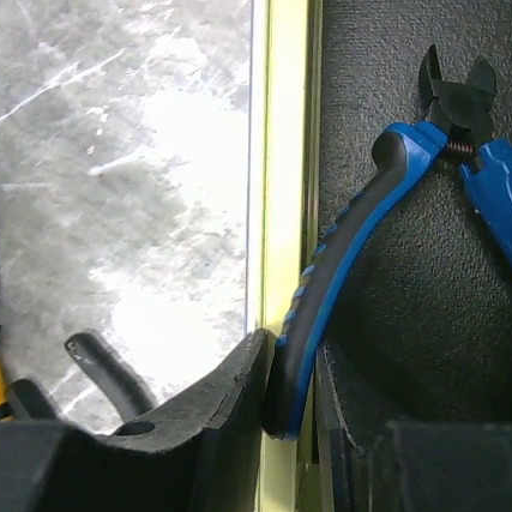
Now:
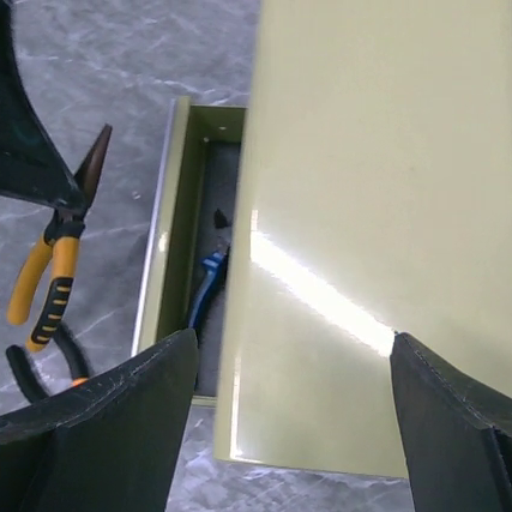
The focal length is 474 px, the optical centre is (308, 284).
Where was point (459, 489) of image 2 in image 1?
on the gripper
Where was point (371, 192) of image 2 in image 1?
out of view
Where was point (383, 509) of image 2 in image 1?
out of view
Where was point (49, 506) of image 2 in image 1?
on the gripper
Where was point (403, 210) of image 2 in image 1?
out of view
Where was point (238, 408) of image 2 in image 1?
out of view
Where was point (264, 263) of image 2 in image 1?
out of view
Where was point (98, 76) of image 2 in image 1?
out of view
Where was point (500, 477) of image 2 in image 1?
on the gripper
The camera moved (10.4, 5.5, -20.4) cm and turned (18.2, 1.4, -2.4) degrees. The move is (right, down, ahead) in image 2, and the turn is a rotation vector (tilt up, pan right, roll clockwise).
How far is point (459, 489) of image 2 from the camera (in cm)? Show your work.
In image 1: it moves with the camera, so can't triangulate
Estimated depth ≈ 8.1 cm
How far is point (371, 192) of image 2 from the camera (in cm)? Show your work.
In image 1: out of view, so can't triangulate
Estimated depth ≈ 23.0 cm
